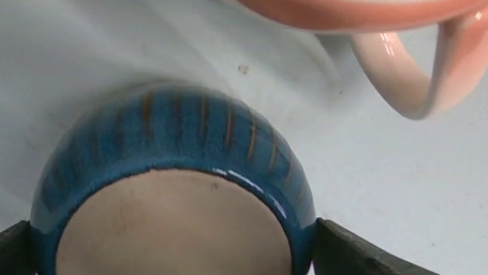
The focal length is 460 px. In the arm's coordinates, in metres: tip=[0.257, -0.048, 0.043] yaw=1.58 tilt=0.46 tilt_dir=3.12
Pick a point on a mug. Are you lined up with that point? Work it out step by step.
Mug: pixel (175, 214)
Spot straight below the gripper: (175, 230)
Gap right in the image ≈ 0.000 m
Gap up in the image ≈ 0.021 m
Image right, in the arm's axes = (cos(yaw), sin(yaw)) = (cos(1.58), sin(1.58)) = (-0.009, 1.000)
Image up, in the arm's axes = (-sin(yaw), cos(yaw)) = (-1.000, -0.009)
Move = gap right × image right + gap up × image up = 0.000 × (-0.009, 1.000) + 0.021 × (-1.000, -0.009) = (-0.021, 0.000) m
Goal = tip + move = (0.257, -0.048) + (-0.021, 0.000) = (0.236, -0.048) m
Distance to move = √((-0.021)² + 0.000²) = 0.021 m
Lined up (within 0.02 m)? 0.021 ≥ 0.02, so no
